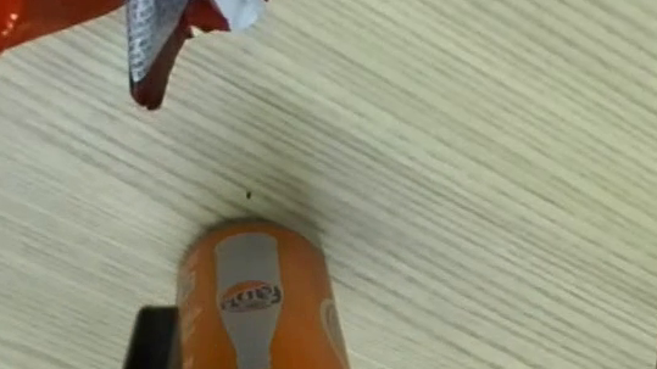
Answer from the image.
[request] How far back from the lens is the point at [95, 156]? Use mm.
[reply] 304
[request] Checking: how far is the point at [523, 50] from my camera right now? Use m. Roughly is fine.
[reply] 0.31
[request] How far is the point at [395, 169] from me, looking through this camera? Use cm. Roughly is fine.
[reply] 32
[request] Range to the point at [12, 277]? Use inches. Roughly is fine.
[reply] 13
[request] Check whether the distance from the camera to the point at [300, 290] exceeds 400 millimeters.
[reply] no
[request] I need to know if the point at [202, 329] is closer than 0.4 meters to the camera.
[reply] yes
